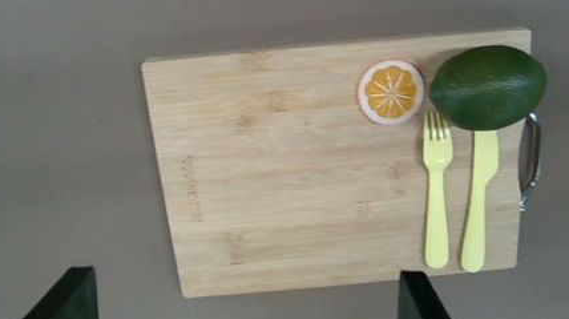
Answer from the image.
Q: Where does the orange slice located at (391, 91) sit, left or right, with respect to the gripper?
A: right
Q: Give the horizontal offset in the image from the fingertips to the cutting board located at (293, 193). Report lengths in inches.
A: right by 0.8 in
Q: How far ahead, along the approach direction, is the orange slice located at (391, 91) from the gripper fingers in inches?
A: 11.0 in
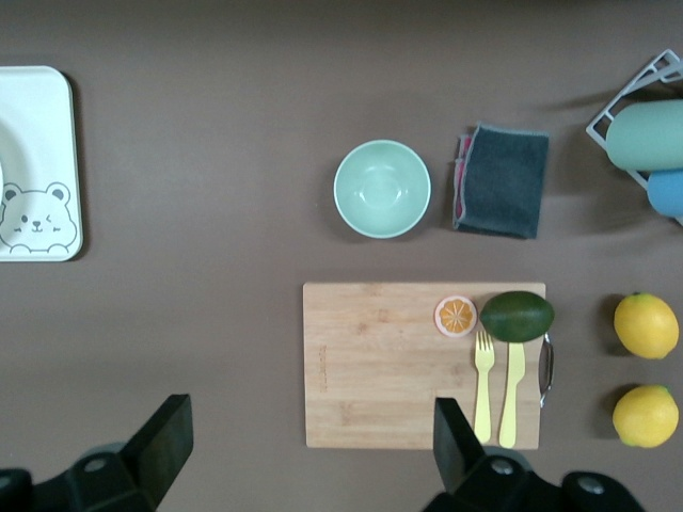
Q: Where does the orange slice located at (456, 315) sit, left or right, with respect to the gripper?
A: right
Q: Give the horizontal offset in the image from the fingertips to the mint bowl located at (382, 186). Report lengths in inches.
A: right by 2.6 in
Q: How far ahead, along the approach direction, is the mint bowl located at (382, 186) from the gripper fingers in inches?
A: 15.7 in
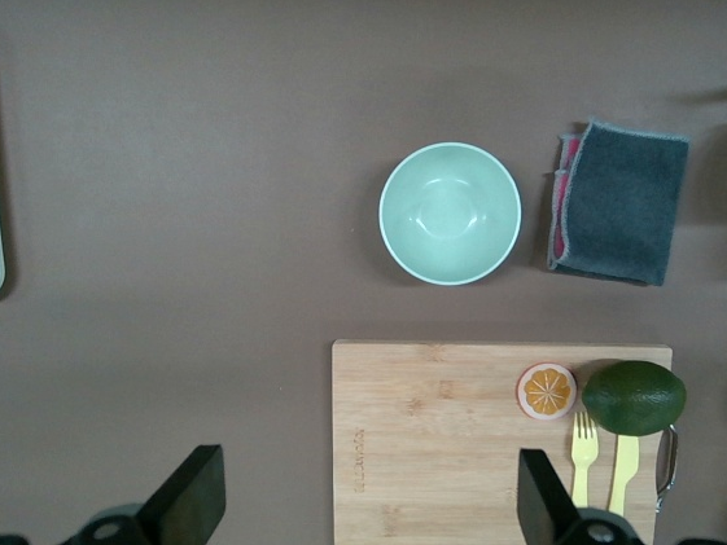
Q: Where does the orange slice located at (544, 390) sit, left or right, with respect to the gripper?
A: right
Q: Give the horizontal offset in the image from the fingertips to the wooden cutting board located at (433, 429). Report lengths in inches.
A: right by 1.5 in
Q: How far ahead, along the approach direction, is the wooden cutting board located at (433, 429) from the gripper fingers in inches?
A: 12.4 in
